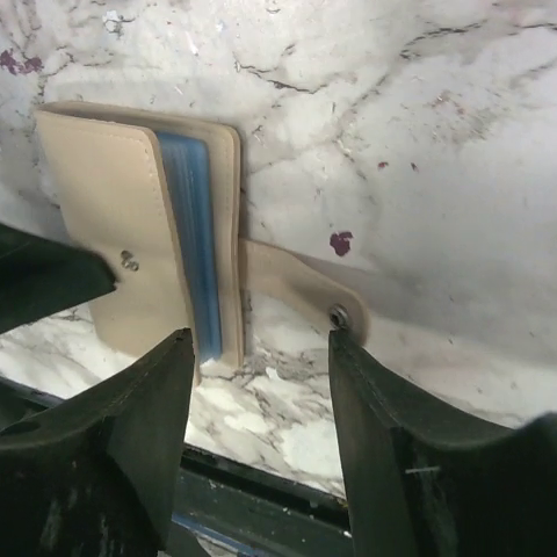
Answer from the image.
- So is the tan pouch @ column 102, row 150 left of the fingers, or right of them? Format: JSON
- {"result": "left"}
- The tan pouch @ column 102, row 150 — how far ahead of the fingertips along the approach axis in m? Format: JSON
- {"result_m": 0.045}
